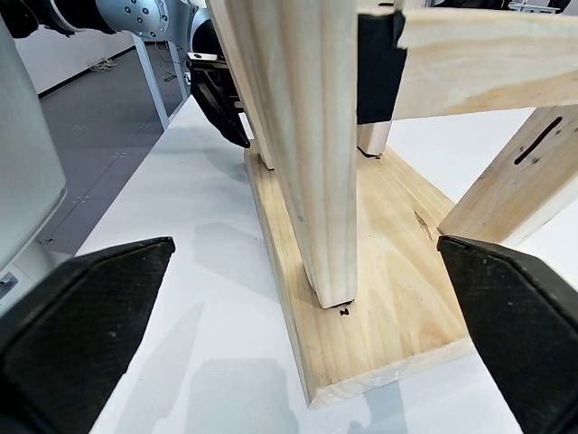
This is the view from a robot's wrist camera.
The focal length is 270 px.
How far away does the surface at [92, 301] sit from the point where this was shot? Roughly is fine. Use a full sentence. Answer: The surface at [92, 301] sits 6 cm from the camera.
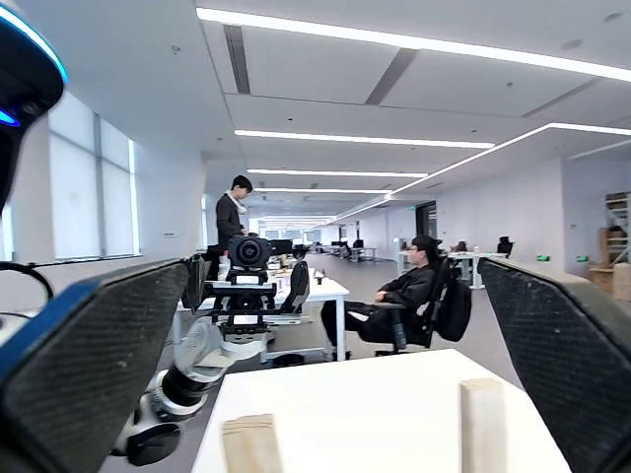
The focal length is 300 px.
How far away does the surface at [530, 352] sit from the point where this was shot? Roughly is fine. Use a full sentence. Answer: The surface at [530, 352] sits 7 cm from the camera.
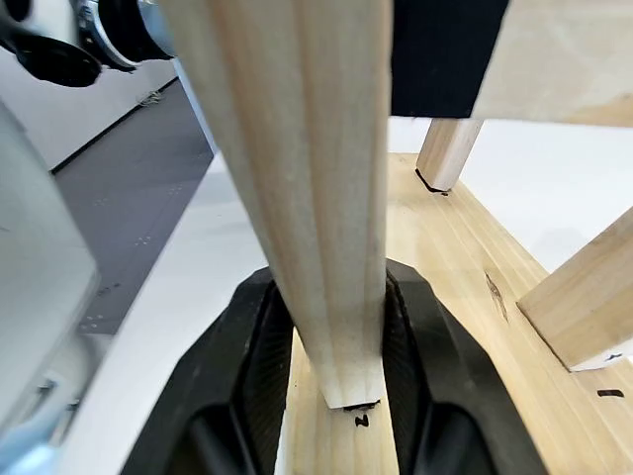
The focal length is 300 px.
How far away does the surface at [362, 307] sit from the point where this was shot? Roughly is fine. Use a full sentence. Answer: The surface at [362, 307] sits 7 cm from the camera.
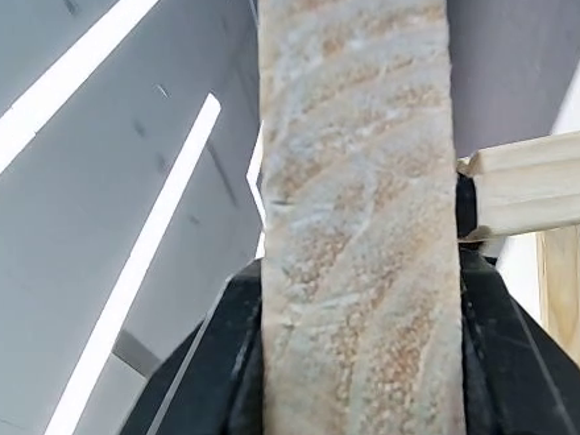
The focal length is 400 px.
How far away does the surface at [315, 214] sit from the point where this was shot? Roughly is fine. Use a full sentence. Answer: The surface at [315, 214] sits 6 cm from the camera.
